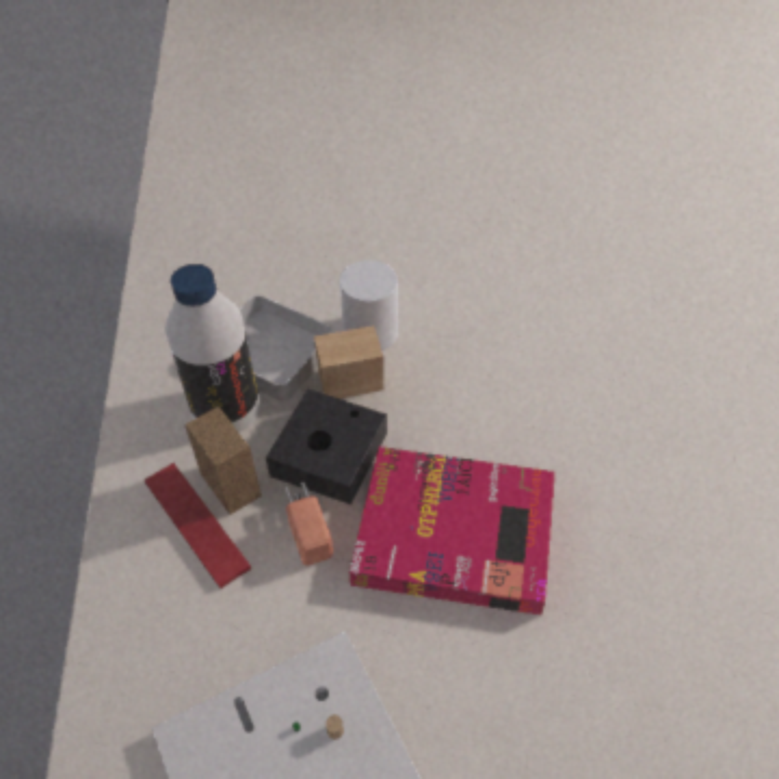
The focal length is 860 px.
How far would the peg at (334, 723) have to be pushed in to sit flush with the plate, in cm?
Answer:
1.5
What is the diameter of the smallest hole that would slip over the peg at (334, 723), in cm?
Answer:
1.1
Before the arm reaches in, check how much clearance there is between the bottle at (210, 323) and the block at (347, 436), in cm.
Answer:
3.7
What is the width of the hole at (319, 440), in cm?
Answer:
2.0
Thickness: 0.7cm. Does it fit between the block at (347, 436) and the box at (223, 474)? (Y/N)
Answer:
Y.
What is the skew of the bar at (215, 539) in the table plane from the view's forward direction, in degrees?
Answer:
37
